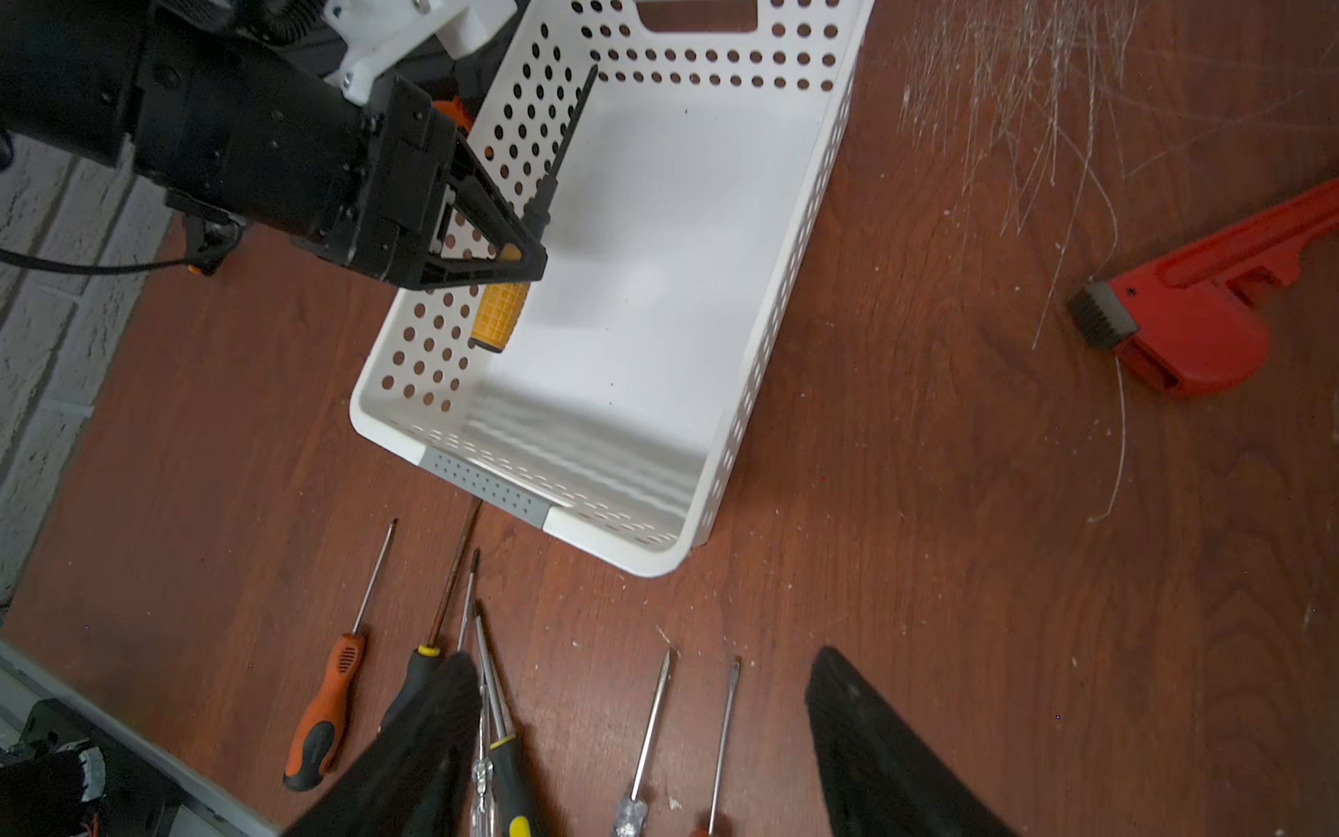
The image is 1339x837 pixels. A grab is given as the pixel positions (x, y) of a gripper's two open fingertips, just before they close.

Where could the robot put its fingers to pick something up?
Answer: [[307, 686], [372, 711]]

